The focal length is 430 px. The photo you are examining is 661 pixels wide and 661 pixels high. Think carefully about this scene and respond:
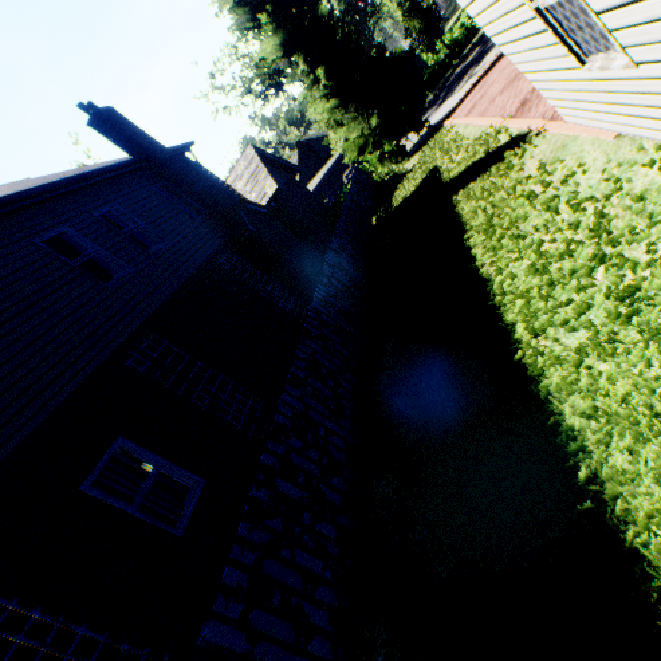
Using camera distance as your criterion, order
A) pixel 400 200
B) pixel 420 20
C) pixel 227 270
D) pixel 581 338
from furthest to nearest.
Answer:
pixel 420 20, pixel 400 200, pixel 227 270, pixel 581 338

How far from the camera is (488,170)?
26.2 feet

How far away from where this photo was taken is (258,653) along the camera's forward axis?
3236 mm

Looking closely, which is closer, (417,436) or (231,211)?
(417,436)

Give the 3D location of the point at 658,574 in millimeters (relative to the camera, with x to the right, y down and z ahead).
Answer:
(1554, 1151, 1911)

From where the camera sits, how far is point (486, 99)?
1267cm

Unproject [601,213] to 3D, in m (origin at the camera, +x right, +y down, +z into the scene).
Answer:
(2.67, -1.15, 3.97)

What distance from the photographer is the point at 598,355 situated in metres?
2.95

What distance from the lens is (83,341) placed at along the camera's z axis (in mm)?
8114

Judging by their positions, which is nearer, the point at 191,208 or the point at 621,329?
the point at 621,329

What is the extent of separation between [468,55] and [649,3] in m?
36.5

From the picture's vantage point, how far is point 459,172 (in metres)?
9.68

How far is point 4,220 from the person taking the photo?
29.4ft

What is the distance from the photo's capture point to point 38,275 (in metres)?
8.53

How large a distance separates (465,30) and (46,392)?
42.0 metres

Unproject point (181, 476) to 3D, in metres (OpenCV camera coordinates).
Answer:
(-2.44, 2.43, 7.45)

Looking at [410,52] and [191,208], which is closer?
[191,208]

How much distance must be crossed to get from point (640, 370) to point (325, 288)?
6317 mm

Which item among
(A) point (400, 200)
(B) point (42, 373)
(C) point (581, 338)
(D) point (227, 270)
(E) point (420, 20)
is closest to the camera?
(C) point (581, 338)

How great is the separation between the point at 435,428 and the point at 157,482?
546cm

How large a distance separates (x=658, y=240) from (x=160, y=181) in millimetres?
13953

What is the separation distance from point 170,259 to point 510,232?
8.93 meters

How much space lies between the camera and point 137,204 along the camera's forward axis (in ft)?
40.3
